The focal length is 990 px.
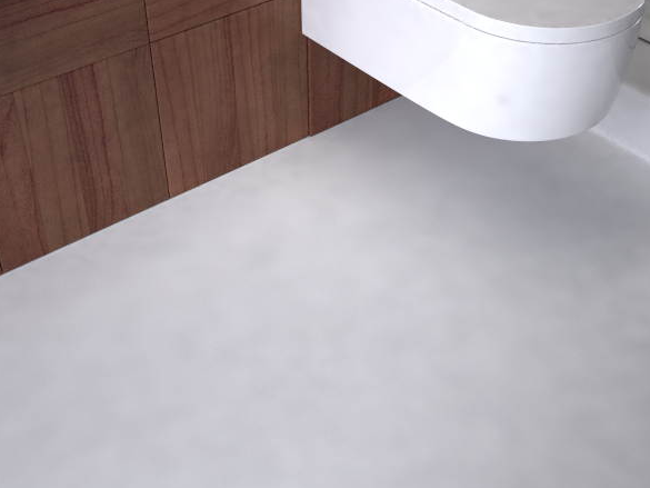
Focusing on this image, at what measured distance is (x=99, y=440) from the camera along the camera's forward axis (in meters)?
1.37

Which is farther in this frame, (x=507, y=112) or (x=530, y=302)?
(x=530, y=302)

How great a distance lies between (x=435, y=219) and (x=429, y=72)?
305mm

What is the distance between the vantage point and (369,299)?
1.57 meters

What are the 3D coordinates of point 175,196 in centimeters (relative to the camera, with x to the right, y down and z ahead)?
(-27, -9, 177)

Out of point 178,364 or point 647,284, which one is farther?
point 647,284

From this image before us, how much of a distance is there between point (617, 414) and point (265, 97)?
82 cm

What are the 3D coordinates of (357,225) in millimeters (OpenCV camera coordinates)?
(56, -33, 1714)

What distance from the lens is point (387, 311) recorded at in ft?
5.10

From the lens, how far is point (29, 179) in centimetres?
155

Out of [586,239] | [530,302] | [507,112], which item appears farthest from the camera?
[586,239]

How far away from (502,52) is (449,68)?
11 centimetres

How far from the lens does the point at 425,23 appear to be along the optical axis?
1.48 meters

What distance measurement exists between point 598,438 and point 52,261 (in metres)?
0.90

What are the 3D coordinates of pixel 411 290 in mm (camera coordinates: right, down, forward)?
(139, 74, 1589)

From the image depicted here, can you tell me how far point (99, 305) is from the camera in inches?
61.7

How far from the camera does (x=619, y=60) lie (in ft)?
4.69

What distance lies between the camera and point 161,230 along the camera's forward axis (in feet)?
5.60

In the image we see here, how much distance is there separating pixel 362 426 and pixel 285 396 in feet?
0.40

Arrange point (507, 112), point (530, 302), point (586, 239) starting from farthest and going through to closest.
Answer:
point (586, 239), point (530, 302), point (507, 112)

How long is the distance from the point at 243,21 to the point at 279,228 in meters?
0.36

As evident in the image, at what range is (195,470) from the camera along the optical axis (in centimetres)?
133
